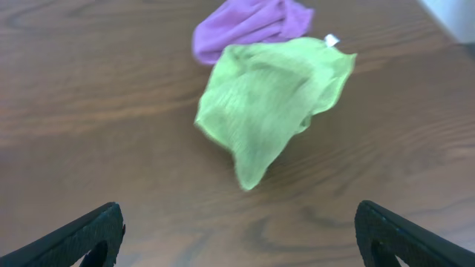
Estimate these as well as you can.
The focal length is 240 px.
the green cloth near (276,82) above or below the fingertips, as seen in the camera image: above
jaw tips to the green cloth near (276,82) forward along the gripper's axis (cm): 24.3
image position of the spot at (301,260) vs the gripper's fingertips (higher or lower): lower
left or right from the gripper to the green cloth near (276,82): right
